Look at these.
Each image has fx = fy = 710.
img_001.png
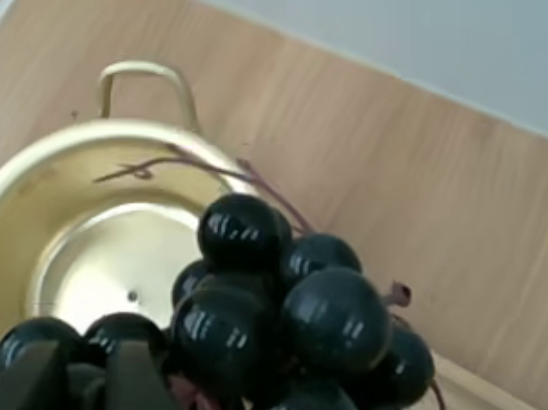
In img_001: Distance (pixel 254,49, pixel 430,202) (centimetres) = 14.9
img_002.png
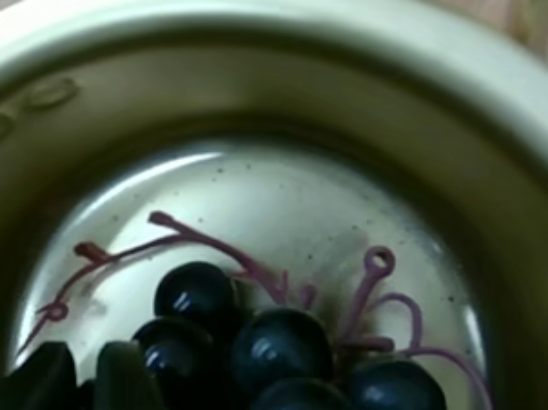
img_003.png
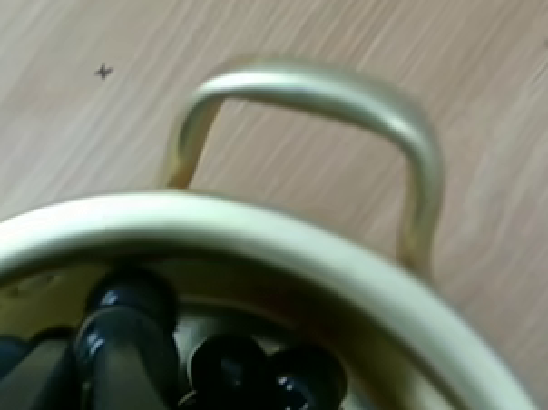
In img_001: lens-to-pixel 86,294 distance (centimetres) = 39.5
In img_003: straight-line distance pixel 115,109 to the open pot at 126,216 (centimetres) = 8.5
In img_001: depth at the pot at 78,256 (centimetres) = 40.3
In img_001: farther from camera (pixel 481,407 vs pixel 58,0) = pixel 58,0
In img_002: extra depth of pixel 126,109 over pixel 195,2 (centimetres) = 3.4
